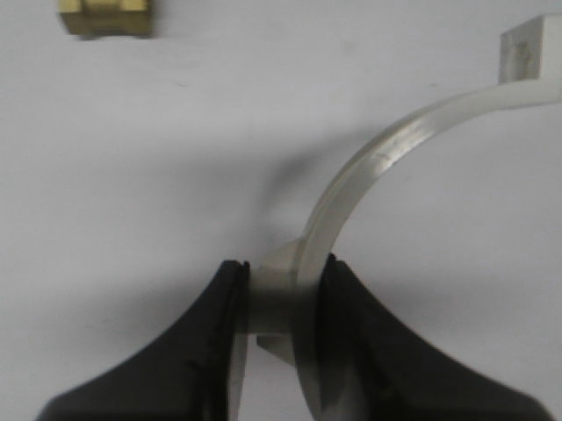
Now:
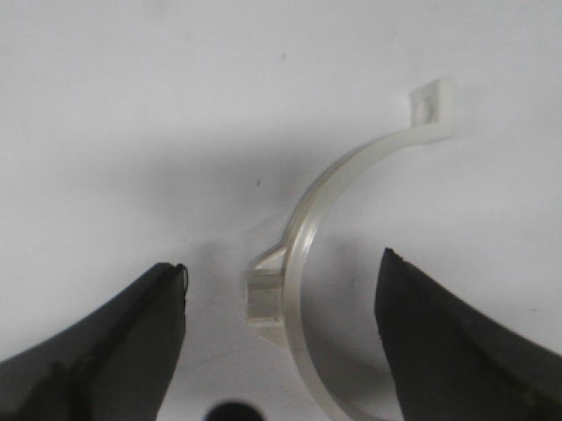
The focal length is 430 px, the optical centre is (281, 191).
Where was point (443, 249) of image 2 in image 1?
[541, 238]
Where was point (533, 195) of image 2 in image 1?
out of view
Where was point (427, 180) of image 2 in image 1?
[532, 183]
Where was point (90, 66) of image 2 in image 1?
[295, 88]
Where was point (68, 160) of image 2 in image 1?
[277, 156]
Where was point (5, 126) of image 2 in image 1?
[236, 130]
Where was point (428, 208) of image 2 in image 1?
[532, 205]
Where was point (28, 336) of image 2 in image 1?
hidden
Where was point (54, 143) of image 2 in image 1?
[267, 143]
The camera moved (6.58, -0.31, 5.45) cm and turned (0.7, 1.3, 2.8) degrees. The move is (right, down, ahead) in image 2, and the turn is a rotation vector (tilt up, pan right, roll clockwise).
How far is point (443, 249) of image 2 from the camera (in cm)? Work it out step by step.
In image 1: (541, 238)
Lens distortion: small
Corrected for the turn = (541, 238) rotated by (-0.7, -1.3, -2.8) degrees = (530, 230)
Shift in x = 530 - 443 = 87 px
Pixels from centre = 530 - 281 = 249 px
Depth = (focal length * move right - pixels from centre * move ahead) / shift = (430 * 6.58 - 249 * 5.45) / 87 = (2829.4 - 1357.05) / 87 = 1472.35 / 87 = 16.9 cm
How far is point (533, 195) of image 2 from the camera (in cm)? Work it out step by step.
In image 1: out of view, so can't triangulate
Depth by eye ≈ 18.1 cm
